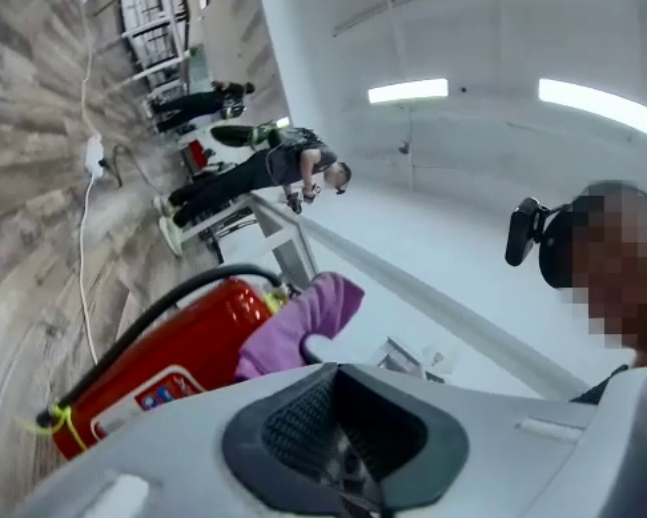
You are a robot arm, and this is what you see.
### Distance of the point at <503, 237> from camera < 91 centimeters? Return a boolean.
False

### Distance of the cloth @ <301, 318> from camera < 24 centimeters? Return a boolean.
True

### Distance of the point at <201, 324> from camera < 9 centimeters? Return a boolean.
False

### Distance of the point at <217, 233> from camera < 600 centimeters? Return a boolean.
True

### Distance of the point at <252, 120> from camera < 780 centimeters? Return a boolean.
True

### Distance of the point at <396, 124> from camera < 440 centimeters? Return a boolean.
True

